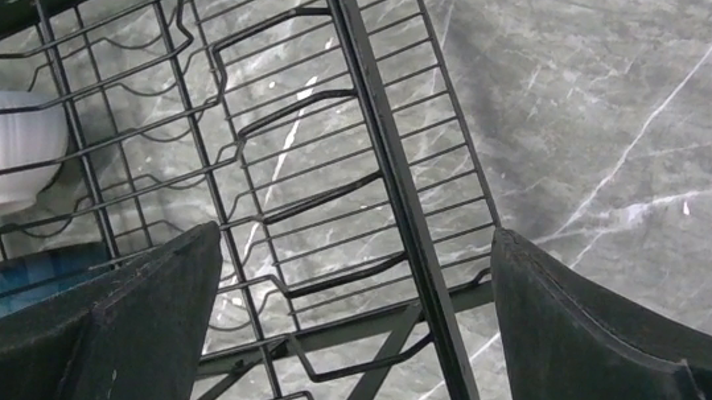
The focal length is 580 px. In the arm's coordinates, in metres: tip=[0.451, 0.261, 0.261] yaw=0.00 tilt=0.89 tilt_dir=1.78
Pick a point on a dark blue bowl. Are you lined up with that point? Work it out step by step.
Dark blue bowl: at (54, 267)
Going straight down, the gripper lands at: (459, 190)
Offset right in the picture ~ -0.252 m
Offset up in the picture ~ -0.050 m
Picture right, in the arm's axes = (cos(yaw), sin(yaw)) = (cos(0.00), sin(0.00)) = (1.000, 0.000)
Picture up, in the arm's axes = (-sin(yaw), cos(yaw)) = (0.000, 1.000)
Move = offset right * picture right + offset up * picture up = -0.252 * (1.000, 0.000) + (-0.050) * (0.000, 1.000) = (-0.252, -0.050) m
New position = tip + move = (0.451, 0.261) + (-0.252, -0.050) = (0.199, 0.211) m
Distance to move = sqrt((-0.252)**2 + (-0.050)**2) = 0.257 m
Lined up (within 0.02 m)? 0.257 >= 0.02, so no
